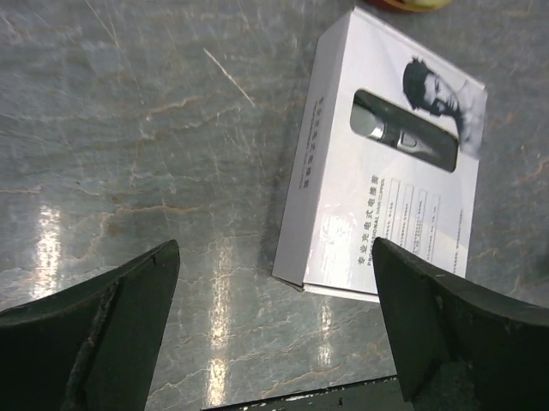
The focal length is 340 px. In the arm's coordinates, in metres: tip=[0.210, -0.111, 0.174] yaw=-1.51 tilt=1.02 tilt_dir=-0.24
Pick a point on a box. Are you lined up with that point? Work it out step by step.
Box: at (386, 166)
Going straight down, the gripper lands at: (195, 239)
Offset right in the picture ~ 0.171 m
Offset up in the picture ~ 0.070 m
Picture right, in the arm's axes = (cos(yaw), sin(yaw)) = (cos(-1.51), sin(-1.51)) = (0.061, -0.998)
Picture up, in the arm's axes = (-sin(yaw), cos(yaw)) = (0.998, 0.061)
Move = offset right * picture right + offset up * picture up = 0.171 * (0.061, -0.998) + 0.070 * (0.998, 0.061) = (0.080, -0.166) m
New position = tip + move = (0.210, -0.111) + (0.080, -0.166) = (0.290, -0.277) m
Distance to move = sqrt(0.080**2 + (-0.166)**2) = 0.184 m
Lined up (within 0.02 m)? 0.184 >= 0.02, so no
